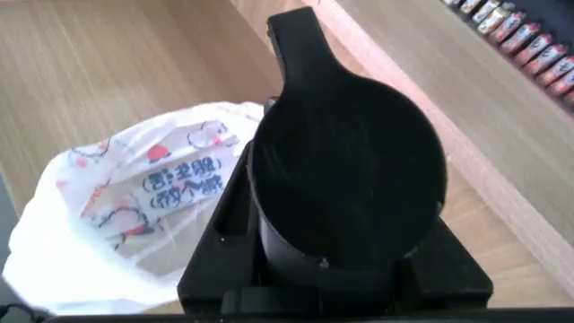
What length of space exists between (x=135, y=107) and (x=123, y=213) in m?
0.17

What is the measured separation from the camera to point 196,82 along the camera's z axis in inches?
19.30

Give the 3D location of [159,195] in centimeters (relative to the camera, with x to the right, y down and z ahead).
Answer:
(-16.3, 4.4, 37.2)

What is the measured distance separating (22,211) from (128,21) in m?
0.35

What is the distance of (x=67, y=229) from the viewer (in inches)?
11.53

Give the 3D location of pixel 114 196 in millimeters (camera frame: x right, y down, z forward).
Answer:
(-209, 43, 353)

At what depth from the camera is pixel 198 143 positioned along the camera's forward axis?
1.308 ft

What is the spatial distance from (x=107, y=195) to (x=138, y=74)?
0.21 metres

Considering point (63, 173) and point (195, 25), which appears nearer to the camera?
point (63, 173)

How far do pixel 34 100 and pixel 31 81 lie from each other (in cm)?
3.5

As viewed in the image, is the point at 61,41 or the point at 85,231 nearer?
the point at 85,231

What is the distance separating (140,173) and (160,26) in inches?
11.91

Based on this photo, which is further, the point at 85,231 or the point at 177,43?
the point at 177,43

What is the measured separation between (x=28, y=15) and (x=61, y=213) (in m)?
0.35

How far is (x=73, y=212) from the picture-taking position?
0.31 meters

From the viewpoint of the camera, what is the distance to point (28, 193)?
0.33 meters

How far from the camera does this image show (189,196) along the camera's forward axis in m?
0.38

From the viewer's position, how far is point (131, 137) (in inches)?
14.92

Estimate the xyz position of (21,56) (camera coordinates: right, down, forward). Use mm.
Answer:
(-373, -147, 409)

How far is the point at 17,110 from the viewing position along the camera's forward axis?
370 millimetres

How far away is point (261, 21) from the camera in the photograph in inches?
19.05
